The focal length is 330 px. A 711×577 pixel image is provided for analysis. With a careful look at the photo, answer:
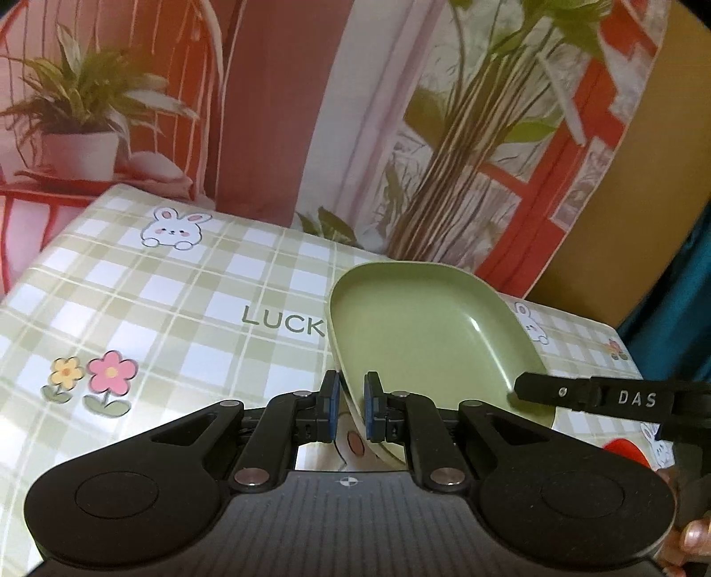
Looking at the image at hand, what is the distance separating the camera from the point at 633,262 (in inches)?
16.63

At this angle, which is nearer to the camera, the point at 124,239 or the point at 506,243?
the point at 124,239

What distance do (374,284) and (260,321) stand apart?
10.8cm

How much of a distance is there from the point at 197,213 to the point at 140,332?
0.195 metres

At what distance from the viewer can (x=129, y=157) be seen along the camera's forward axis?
33.3cm

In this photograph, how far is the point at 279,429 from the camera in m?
0.078

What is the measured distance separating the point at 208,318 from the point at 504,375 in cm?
22.4

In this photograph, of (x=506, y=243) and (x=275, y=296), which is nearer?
(x=275, y=296)

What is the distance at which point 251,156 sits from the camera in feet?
1.164

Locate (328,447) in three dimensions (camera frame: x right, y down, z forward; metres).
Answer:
(-0.016, 0.100, 0.202)

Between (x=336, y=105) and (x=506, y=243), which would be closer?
(x=336, y=105)

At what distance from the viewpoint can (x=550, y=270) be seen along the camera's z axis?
0.474m

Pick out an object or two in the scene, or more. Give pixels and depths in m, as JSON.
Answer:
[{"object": "table", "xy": [177, 320], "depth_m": 0.238}, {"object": "green plate", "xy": [426, 329], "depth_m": 0.215}]

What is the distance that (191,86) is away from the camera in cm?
27.7

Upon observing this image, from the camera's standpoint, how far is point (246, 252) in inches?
12.96

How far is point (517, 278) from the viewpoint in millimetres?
457

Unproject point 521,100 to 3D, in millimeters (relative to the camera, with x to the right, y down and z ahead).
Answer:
(184, -210, 286)

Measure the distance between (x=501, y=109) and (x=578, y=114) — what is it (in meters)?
0.107
